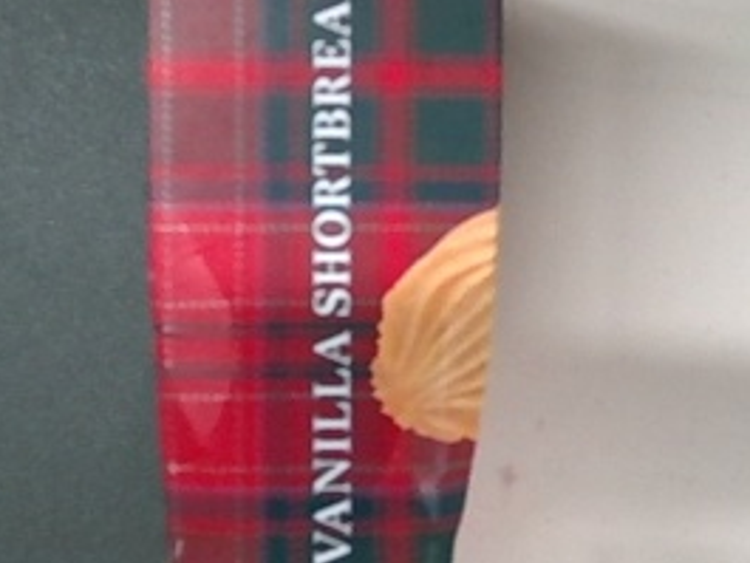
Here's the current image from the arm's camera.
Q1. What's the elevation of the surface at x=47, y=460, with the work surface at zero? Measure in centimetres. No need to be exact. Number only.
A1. 0

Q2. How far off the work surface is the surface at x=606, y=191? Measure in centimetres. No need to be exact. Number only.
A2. 0

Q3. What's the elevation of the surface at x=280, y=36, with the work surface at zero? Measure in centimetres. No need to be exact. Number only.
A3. 11

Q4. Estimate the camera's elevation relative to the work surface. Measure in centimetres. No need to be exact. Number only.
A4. 23

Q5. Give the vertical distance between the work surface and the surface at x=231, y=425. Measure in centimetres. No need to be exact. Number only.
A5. 11

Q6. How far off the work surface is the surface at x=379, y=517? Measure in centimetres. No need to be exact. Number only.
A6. 11

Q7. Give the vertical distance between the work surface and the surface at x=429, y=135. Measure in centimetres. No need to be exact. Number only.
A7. 11

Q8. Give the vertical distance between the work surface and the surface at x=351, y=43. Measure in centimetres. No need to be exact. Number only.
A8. 11

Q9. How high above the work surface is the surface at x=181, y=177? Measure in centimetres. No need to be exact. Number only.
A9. 11

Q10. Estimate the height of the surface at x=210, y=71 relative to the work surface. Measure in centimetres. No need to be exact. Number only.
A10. 11

